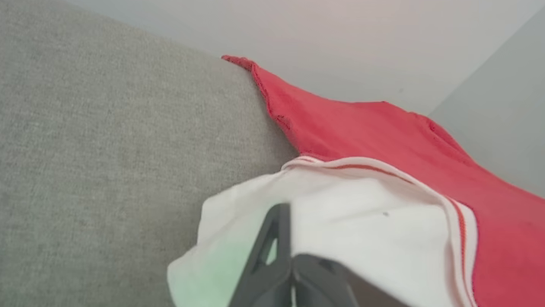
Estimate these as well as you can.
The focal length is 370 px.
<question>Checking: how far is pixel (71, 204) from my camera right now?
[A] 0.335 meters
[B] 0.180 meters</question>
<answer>B</answer>
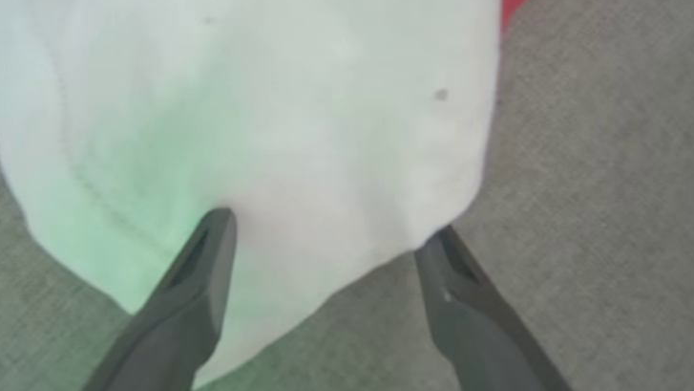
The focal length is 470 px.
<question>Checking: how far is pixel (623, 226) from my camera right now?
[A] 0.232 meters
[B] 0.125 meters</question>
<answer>B</answer>
